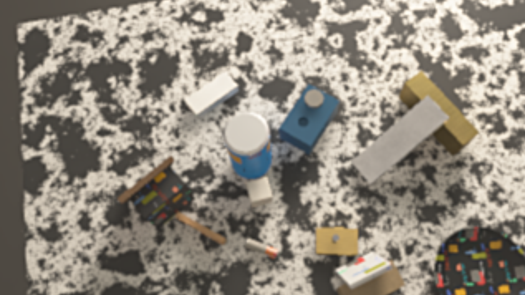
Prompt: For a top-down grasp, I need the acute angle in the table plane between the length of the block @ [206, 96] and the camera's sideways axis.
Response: approx. 38°

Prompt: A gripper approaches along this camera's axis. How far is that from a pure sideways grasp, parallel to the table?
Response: approx. 69°

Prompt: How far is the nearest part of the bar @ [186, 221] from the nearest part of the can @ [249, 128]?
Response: approx. 99 millimetres

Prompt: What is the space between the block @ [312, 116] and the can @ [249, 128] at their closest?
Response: approx. 27 millimetres

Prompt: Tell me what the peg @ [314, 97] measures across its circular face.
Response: approx. 30 millimetres

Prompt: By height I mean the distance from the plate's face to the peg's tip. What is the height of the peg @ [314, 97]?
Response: approx. 8 millimetres

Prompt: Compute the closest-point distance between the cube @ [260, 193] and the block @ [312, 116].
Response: approx. 76 millimetres

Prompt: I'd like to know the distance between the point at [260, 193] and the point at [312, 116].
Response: approx. 148 millimetres

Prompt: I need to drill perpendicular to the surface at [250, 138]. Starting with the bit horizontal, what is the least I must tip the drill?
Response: approx. 89°

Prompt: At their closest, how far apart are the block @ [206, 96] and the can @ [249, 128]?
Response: approx. 83 millimetres

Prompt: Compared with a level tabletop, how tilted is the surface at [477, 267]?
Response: approx. 0°

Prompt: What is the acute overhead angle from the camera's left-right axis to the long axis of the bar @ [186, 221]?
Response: approx. 31°

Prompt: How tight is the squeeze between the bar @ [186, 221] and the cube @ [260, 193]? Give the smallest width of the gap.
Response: approx. 65 millimetres

